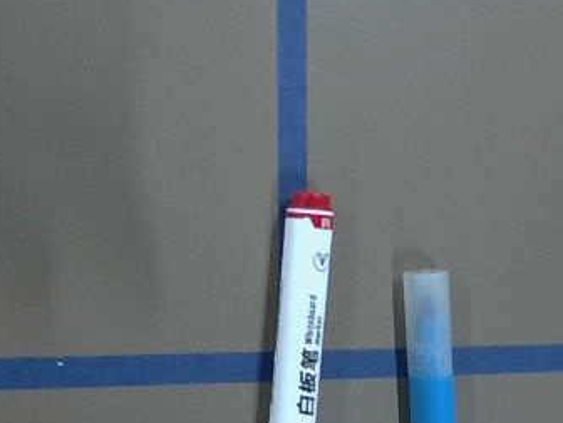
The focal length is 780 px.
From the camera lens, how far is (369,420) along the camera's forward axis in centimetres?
26.7

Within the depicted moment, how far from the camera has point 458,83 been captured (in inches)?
10.80

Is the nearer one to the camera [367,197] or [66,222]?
[66,222]

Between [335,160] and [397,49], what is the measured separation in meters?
0.045

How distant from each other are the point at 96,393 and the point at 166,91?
9.9cm

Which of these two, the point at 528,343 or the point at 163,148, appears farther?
the point at 528,343

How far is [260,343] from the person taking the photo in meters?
0.259

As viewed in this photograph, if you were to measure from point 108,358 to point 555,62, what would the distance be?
7.40 inches

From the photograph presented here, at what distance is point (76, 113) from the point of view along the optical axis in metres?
0.247

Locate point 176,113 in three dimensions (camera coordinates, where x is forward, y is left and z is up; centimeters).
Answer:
(25.3, 3.4, 3.2)

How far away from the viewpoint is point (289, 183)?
261 mm

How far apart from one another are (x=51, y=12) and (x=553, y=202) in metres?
0.185

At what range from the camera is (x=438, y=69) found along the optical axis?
0.273m

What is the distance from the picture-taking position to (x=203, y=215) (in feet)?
0.837

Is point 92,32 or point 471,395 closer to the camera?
point 92,32

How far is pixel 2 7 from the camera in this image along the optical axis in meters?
0.242

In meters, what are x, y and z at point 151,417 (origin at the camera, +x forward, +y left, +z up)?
(0.251, 0.042, -0.066)

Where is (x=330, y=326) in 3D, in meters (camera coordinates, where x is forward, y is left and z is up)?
(0.264, -0.017, -0.039)

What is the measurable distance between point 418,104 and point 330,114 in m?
0.032

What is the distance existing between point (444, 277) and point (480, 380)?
4.3 centimetres

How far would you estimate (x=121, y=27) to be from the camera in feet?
0.818
